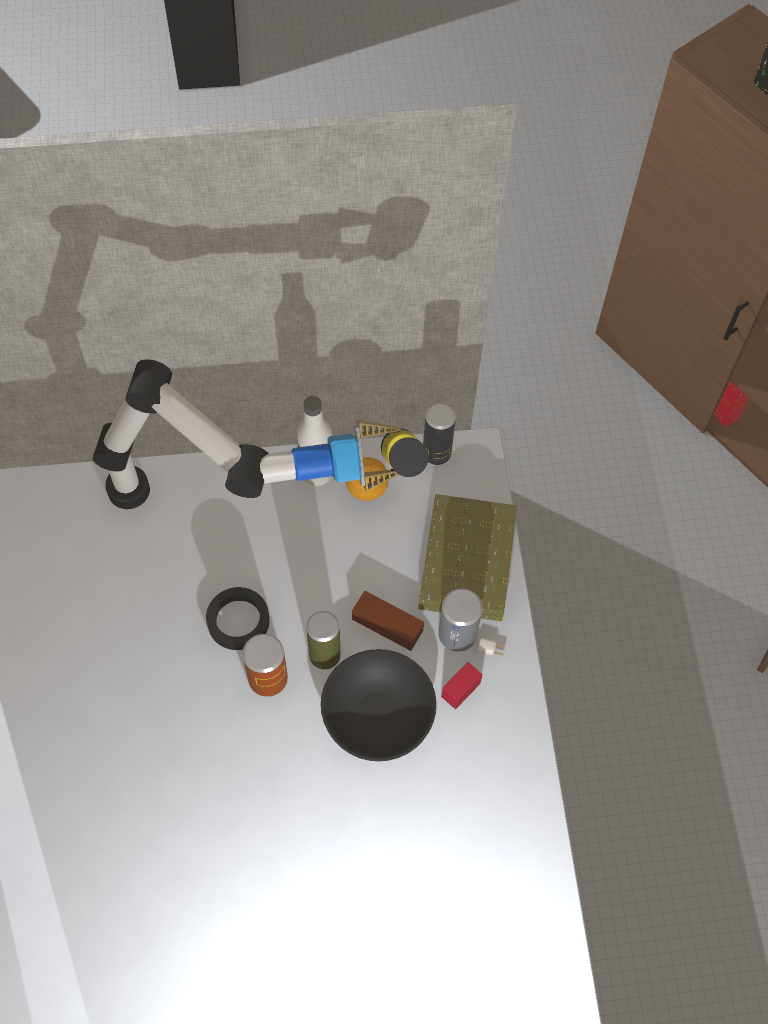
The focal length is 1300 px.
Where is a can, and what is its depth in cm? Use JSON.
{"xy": [460, 619], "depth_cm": 208.9}
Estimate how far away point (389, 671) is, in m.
2.152
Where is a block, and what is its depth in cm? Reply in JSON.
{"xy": [387, 620], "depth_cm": 217.5}
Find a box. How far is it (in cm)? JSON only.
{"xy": [468, 553], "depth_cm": 223.3}
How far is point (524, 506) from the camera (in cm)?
302.8
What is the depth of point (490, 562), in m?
2.226
